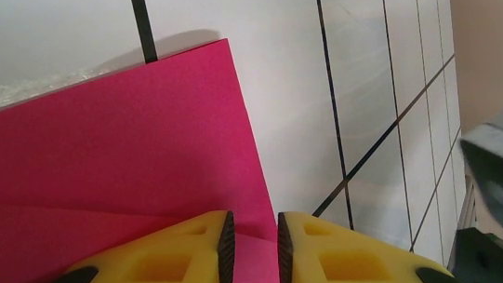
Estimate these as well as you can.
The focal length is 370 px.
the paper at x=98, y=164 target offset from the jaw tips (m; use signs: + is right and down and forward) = (-0.033, -0.025, -0.006)
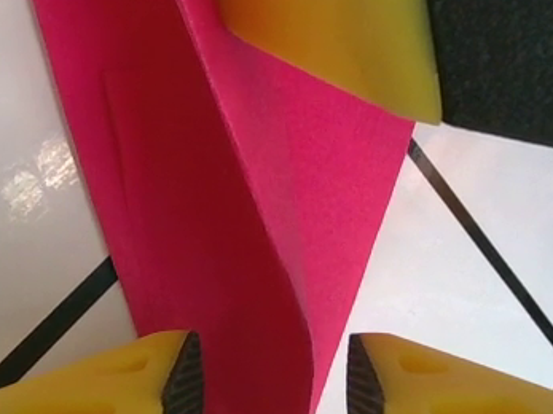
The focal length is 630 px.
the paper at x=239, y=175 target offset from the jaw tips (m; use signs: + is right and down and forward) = (-0.006, -0.016, 0.027)
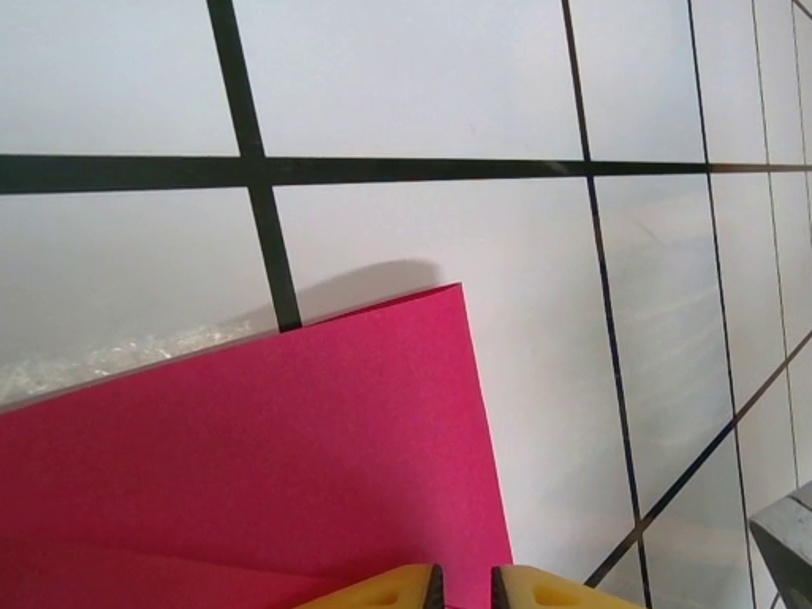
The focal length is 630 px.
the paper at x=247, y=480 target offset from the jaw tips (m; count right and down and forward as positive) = (-0.028, -0.024, -0.004)
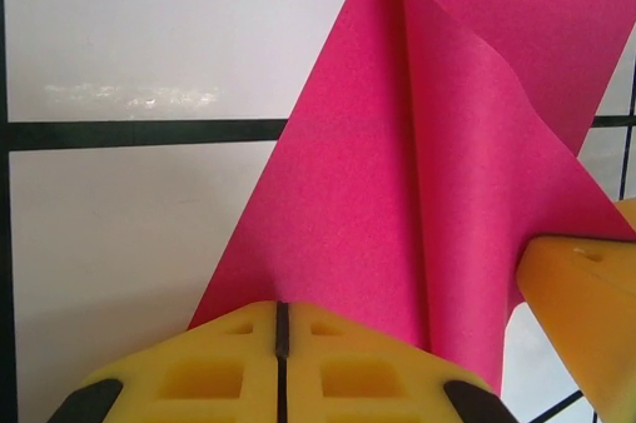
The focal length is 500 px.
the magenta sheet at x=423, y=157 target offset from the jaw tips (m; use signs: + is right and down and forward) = (0.029, -0.025, 0.022)
